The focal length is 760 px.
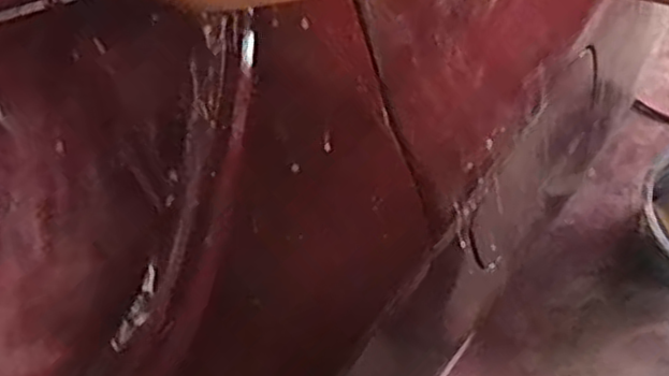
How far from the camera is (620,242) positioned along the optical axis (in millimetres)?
1411

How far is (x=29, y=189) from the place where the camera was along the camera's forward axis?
1.036ft

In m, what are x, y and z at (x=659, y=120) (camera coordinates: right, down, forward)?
(0.662, -0.138, 1.508)

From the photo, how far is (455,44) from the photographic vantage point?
47.1 cm

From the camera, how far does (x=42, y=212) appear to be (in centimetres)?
32.4

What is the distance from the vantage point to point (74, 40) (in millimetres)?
303

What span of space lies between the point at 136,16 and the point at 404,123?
19.8 cm

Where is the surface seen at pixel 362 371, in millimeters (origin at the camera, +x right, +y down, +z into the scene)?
(54, 336, 1410)

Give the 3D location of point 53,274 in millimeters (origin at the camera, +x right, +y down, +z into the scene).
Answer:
(-124, 38, 341)

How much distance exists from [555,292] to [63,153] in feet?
3.968

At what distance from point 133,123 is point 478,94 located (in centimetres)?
24.4

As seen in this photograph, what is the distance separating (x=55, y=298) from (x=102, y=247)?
30 mm

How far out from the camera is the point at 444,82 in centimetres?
47.8

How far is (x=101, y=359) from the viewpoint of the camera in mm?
386

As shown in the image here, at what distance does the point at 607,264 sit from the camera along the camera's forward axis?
1.401 metres

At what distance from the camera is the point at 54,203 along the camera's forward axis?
0.327 meters
